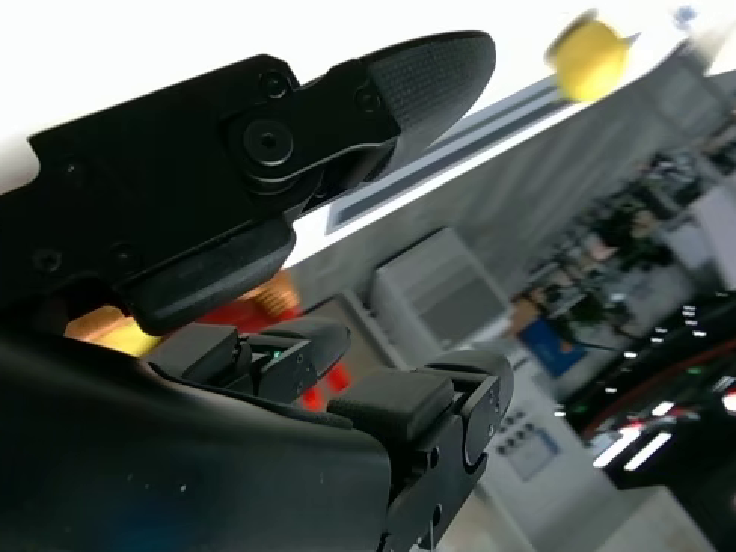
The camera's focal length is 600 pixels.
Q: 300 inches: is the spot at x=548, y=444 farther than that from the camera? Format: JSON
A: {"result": false}
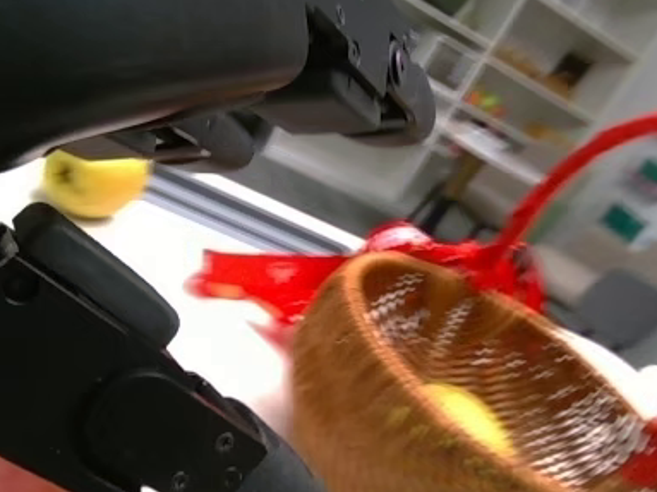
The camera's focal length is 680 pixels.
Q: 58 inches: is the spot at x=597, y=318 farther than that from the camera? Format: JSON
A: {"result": true}
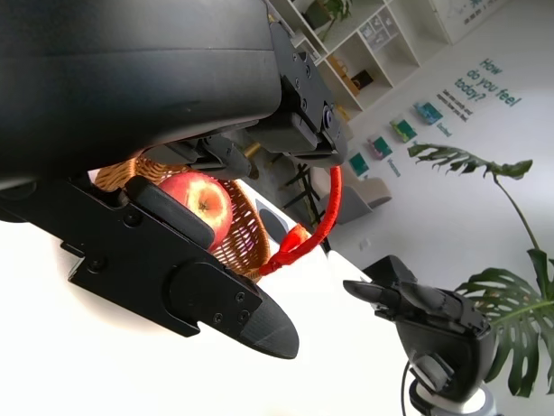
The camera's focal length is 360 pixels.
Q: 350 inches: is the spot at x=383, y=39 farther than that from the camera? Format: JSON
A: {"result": false}
